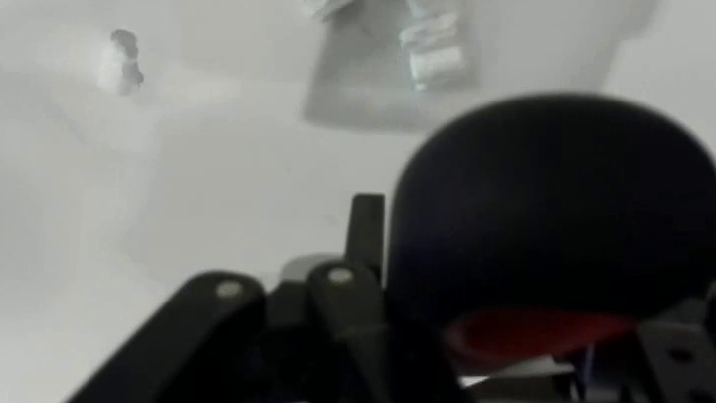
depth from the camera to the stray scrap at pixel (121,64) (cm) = 37
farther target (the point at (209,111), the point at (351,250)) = point at (209,111)
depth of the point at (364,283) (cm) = 13
